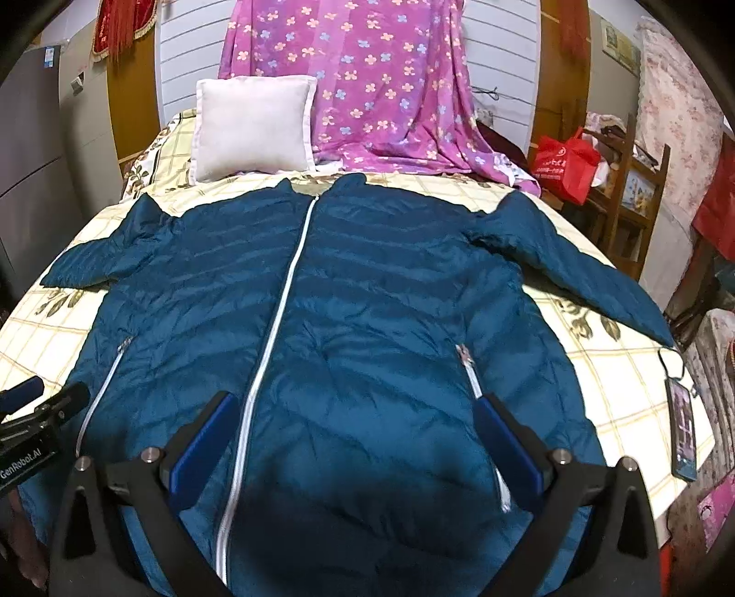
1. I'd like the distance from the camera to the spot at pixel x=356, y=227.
roughly 401 mm
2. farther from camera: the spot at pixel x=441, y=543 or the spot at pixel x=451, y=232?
the spot at pixel x=451, y=232
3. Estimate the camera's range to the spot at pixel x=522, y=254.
roughly 304 mm
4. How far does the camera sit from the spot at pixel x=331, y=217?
roughly 425 mm
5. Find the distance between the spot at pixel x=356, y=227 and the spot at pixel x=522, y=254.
roughly 236 mm
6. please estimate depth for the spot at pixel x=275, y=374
roughly 213 mm
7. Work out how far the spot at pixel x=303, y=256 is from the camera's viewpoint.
roughly 347 mm
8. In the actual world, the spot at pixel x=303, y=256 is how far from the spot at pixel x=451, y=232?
roughly 204 mm
